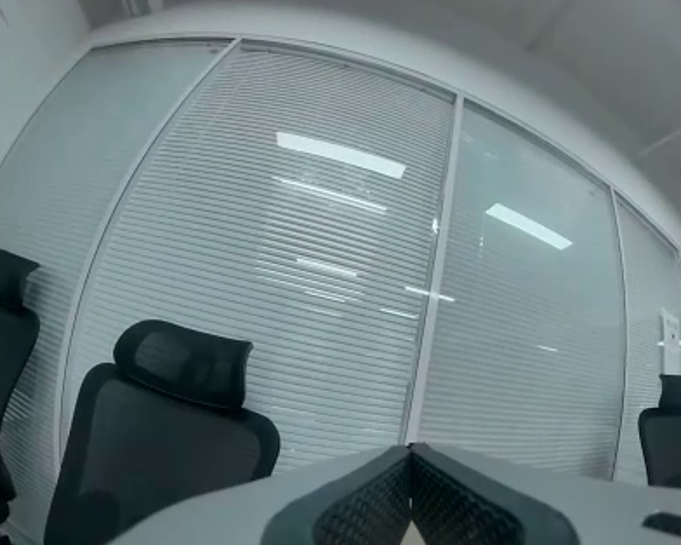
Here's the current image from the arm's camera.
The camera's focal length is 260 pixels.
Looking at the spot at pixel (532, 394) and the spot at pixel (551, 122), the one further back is the spot at pixel (551, 122).
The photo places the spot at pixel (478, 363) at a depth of 71 cm.
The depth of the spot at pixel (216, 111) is 93 cm.
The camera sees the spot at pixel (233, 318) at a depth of 71 cm.
